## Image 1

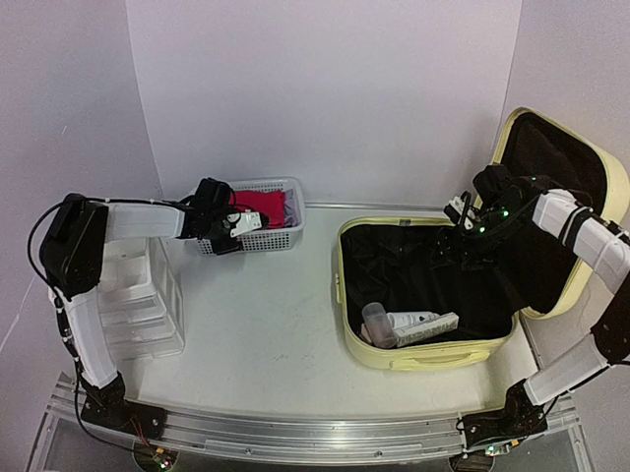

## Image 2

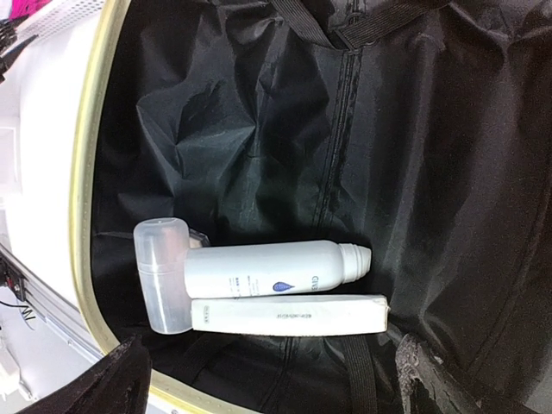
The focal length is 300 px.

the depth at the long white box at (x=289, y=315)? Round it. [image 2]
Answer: Approximately 22 cm.
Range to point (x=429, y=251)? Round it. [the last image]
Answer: About 22 cm.
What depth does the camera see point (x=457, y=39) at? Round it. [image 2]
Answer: 19 cm from the camera.
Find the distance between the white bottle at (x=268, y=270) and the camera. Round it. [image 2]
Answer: 23 cm, roughly.
